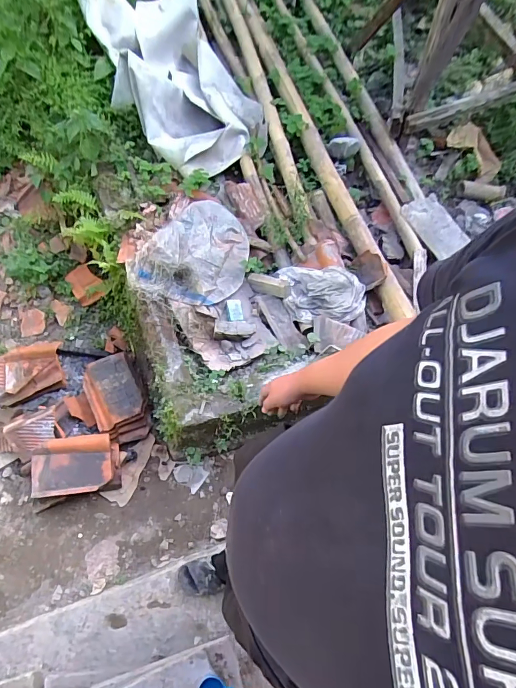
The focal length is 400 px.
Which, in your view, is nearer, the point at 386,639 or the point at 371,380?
the point at 386,639

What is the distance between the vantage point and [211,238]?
156.5cm

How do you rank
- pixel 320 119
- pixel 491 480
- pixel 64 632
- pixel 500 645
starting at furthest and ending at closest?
pixel 320 119 → pixel 64 632 → pixel 491 480 → pixel 500 645

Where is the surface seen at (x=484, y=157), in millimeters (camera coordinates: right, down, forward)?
(902, -740, 1965)

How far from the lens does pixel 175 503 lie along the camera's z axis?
147.7 centimetres

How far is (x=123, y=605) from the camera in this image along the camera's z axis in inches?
47.99

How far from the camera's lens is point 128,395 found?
1506 mm

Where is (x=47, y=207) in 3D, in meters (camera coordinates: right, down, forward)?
(-0.892, -0.556, 1.658)

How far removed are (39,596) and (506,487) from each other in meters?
1.574

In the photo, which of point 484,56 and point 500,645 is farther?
point 484,56

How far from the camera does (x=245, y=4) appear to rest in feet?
6.945

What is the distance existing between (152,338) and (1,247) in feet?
3.007

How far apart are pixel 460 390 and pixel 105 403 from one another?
4.715 feet

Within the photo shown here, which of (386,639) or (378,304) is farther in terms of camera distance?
(378,304)

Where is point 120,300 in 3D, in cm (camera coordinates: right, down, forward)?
(-57.9, -16.7, 163.7)

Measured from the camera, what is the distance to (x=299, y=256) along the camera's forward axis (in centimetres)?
159.2

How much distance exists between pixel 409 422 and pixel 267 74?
2133 mm

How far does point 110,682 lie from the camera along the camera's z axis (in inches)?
39.96

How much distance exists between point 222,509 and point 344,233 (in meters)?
1.188

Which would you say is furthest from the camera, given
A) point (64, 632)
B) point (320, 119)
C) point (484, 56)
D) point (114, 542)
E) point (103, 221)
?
point (484, 56)

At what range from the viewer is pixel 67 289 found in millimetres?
1655

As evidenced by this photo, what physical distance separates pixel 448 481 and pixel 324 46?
250.0cm

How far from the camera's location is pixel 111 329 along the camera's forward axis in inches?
66.21
